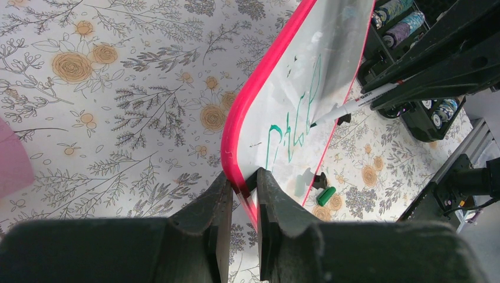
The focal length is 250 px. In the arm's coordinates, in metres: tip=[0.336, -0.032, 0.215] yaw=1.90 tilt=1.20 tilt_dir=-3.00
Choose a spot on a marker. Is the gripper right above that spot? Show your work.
Marker: pixel (353, 105)
Going straight down, the gripper lands at: (181, 199)
Offset right in the image ≈ 0.109 m
Offset up in the image ≈ 0.073 m
Image right, in the arm's axes = (cos(yaw), sin(yaw)) = (cos(1.90), sin(1.90)) = (-0.323, 0.946)
Image up, in the arm's axes = (-sin(yaw), cos(yaw)) = (-0.946, -0.323)
Move = offset right · image right + offset up · image up = 0.109 · (-0.323, 0.946) + 0.073 · (-0.946, -0.323) = (-0.104, 0.080) m
Target = tip + move = (0.336, -0.032) + (-0.104, 0.080) = (0.232, 0.048) m
Length of the move = √((-0.104)² + 0.080²) = 0.131 m
Lined up (within 0.02 m)? 0.131 ≥ 0.02, so no
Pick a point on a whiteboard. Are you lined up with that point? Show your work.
Whiteboard: pixel (299, 82)
Going straight down, the gripper lands at: (181, 199)
Offset right in the image ≈ 0.029 m
Offset up in the image ≈ 0.061 m
Image right, in the arm's axes = (cos(yaw), sin(yaw)) = (cos(1.90), sin(1.90)) = (-0.323, 0.946)
Image up, in the arm's axes = (-sin(yaw), cos(yaw)) = (-0.946, -0.323)
Move = offset right · image right + offset up · image up = 0.029 · (-0.323, 0.946) + 0.061 · (-0.946, -0.323) = (-0.067, 0.008) m
Target = tip + move = (0.336, -0.032) + (-0.067, 0.008) = (0.269, -0.024) m
Length of the move = √((-0.067)² + 0.008²) = 0.067 m
Lined up (within 0.02 m)? 0.067 ≥ 0.02, so no
